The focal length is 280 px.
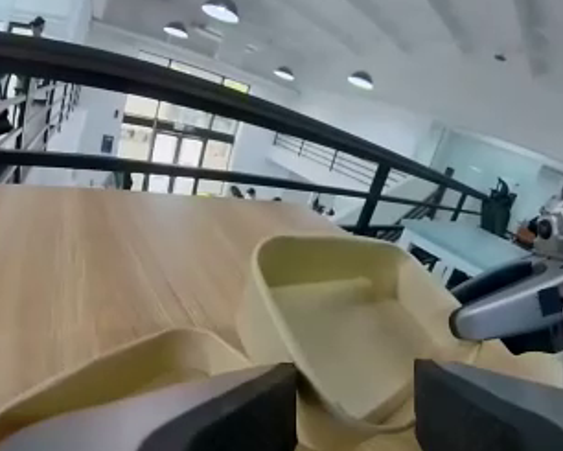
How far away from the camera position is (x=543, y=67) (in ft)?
6.826

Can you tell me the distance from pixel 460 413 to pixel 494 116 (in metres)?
4.174

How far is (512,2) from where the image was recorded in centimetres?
158.2

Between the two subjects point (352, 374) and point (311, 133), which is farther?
point (311, 133)

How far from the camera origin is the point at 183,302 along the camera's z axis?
0.330 meters

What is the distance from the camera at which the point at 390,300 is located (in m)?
0.178

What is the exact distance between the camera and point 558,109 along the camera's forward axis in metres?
2.205

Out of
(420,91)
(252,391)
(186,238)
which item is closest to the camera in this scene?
(252,391)

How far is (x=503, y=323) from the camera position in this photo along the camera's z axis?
0.453 ft

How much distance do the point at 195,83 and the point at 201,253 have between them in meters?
0.416

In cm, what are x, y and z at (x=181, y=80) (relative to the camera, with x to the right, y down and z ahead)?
(-23.8, -32.3, 59.6)

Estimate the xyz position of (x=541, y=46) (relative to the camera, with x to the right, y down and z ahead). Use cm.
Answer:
(268.4, -199.6, 183.2)

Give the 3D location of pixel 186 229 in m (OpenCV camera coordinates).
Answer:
(-0.168, 0.007, 0.501)

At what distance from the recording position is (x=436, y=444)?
0.070m

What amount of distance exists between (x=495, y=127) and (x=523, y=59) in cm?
96.7

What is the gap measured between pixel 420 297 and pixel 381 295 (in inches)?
2.13

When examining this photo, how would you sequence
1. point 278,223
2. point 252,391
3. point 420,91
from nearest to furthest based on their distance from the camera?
1. point 252,391
2. point 278,223
3. point 420,91

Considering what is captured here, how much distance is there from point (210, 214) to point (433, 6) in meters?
3.329

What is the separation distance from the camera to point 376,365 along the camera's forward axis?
5.52 inches

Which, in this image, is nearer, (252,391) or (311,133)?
(252,391)

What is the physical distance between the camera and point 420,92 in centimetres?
354.4

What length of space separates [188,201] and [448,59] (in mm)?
4224

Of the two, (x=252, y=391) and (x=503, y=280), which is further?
(x=503, y=280)
